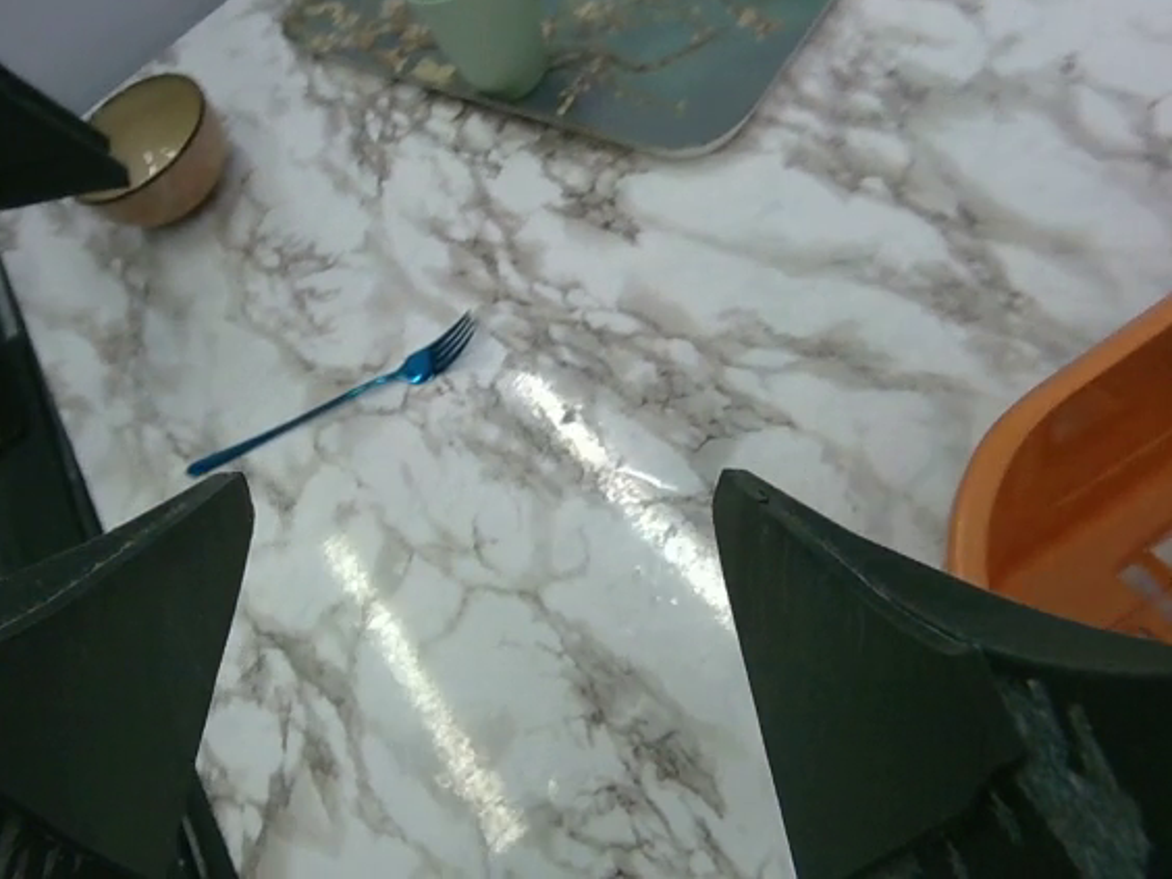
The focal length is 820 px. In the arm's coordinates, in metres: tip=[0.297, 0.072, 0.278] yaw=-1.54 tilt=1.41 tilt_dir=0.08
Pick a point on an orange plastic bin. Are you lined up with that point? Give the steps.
Orange plastic bin: at (1062, 503)
Going straight down, the gripper lands at: (672, 713)
Gap right in the picture ≈ 0.159 m
Gap up in the picture ≈ 0.053 m
Picture right, in the arm's axes = (cos(yaw), sin(yaw)) = (cos(-1.54), sin(-1.54)) = (0.031, -1.000)
Picture up, in the arm's axes = (-sin(yaw), cos(yaw)) = (1.000, 0.031)
Move = gap right × picture right + gap up × picture up = 0.159 × (0.031, -1.000) + 0.053 × (1.000, 0.031) = (0.058, -0.157) m
Target = tip + move = (0.297, 0.072) + (0.058, -0.157) = (0.355, -0.085) m
Length of the move = √(0.058² + (-0.157)²) = 0.167 m
Lined up (within 0.02 m)? 0.167 ≥ 0.02, so no
